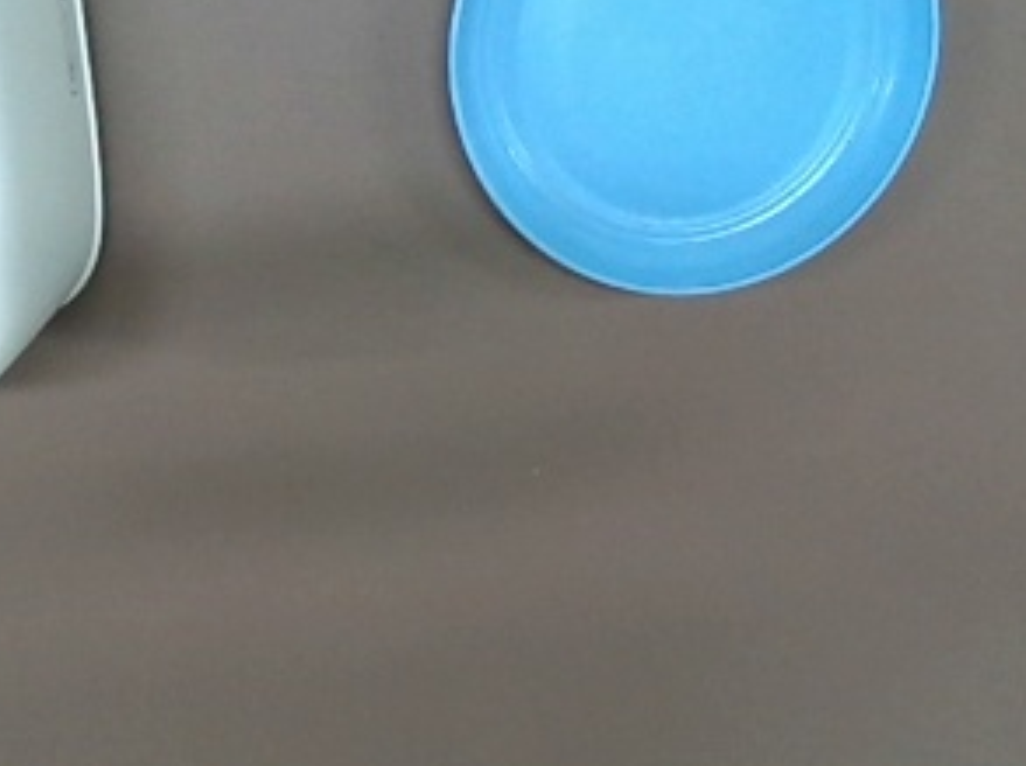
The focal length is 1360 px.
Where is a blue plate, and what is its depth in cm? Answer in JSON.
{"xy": [691, 57], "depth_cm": 56.4}
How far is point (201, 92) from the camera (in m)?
0.57
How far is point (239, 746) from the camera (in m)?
0.67
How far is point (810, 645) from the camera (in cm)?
66.1
